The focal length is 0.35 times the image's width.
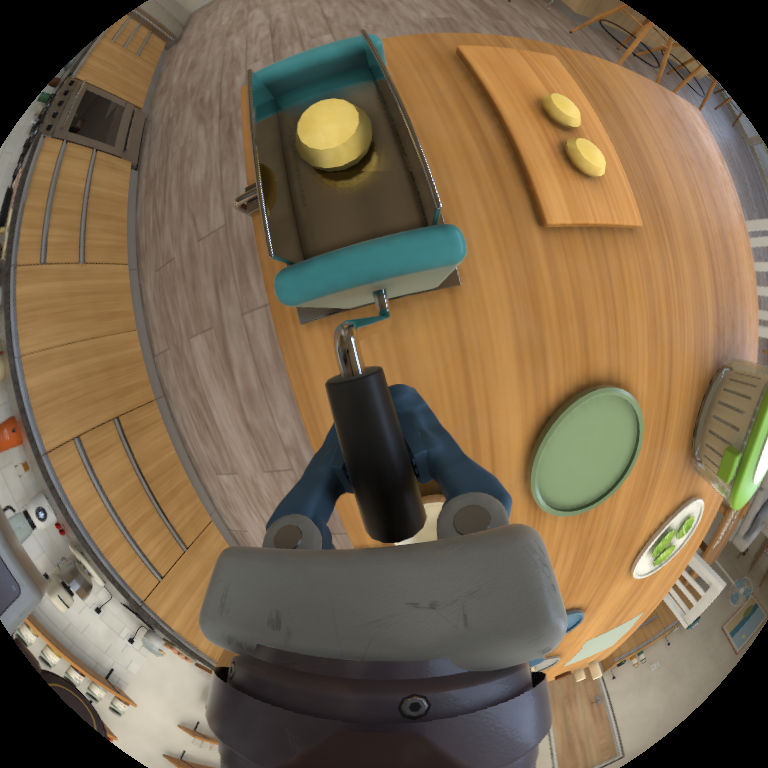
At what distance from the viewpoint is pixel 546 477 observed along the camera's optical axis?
0.287m

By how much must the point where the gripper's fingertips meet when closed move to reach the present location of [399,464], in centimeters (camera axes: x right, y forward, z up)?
(0.5, -4.3, -1.4)

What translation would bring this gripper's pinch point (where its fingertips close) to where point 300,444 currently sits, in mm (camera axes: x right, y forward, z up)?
(-385, 1068, -268)

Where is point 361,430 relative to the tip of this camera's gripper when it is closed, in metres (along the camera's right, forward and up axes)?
(-0.006, -0.049, -0.002)

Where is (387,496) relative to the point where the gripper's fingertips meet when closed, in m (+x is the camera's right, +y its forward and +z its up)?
(0.001, -0.044, -0.024)

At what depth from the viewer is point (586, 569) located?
1.117 feet

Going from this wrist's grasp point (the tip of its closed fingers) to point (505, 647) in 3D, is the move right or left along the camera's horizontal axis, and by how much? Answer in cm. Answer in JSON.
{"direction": "right", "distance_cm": 1.8}

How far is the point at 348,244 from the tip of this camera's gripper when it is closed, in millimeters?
90

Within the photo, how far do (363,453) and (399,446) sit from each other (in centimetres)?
1.1

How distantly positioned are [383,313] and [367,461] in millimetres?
98

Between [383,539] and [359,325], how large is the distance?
72mm

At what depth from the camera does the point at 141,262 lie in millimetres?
1036

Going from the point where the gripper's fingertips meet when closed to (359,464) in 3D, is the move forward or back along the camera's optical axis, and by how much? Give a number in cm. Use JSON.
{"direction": "back", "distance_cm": 4.6}

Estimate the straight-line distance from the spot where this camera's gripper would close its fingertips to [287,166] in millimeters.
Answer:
158

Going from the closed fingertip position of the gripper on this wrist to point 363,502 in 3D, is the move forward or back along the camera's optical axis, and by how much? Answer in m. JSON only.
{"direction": "back", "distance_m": 0.041}

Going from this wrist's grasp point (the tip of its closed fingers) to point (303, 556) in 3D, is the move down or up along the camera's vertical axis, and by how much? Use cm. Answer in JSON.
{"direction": "down", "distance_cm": 2.4}

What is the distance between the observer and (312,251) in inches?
5.43

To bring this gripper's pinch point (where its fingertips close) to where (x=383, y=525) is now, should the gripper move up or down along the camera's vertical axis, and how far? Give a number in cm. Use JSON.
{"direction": "down", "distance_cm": 3.6}

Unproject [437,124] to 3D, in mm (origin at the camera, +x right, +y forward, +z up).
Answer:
(60, 201, 290)

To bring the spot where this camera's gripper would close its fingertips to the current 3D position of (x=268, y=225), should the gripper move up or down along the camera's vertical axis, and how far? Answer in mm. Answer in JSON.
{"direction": "up", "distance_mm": 82}
